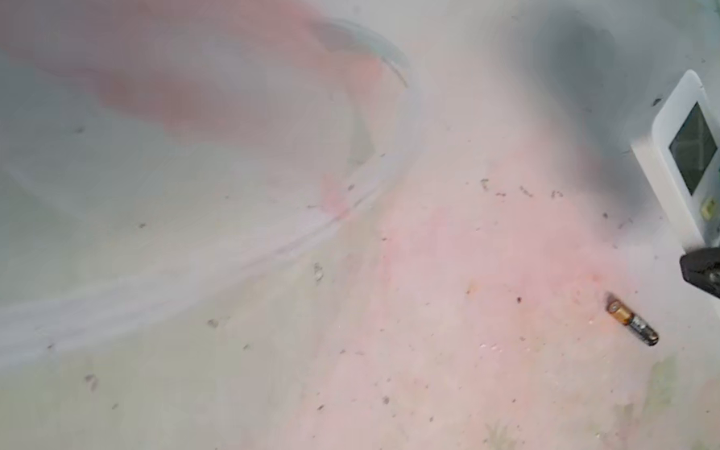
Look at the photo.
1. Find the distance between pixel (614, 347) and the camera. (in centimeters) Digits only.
31.8
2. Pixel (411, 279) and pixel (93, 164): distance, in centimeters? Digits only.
13.7
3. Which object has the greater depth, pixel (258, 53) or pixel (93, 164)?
pixel (258, 53)
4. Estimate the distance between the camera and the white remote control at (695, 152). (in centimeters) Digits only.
23.6
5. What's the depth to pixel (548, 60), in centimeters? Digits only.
33.3
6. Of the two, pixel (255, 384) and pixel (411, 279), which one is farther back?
pixel (411, 279)
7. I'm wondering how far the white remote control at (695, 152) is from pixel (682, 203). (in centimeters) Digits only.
2.6
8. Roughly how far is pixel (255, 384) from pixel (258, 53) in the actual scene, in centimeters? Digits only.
13.2
